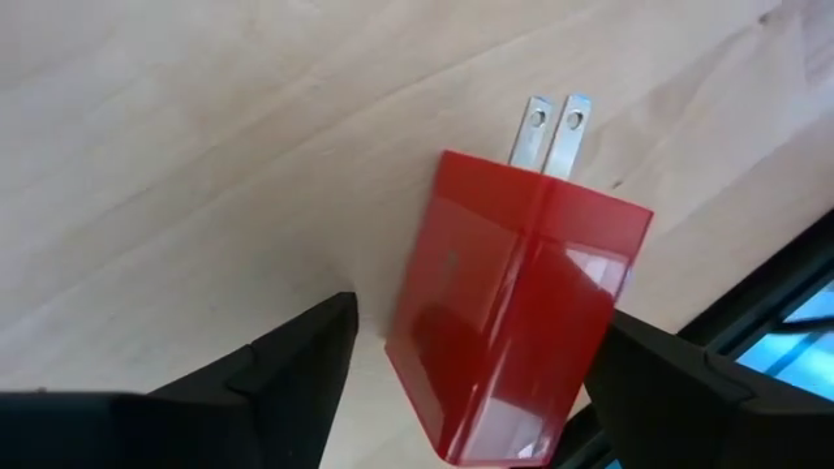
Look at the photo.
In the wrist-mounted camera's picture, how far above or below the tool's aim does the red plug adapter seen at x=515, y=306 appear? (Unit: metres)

0.018 up

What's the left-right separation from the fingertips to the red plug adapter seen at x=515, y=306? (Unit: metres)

0.007 to the right

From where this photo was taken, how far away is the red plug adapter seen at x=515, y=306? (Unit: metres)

0.075

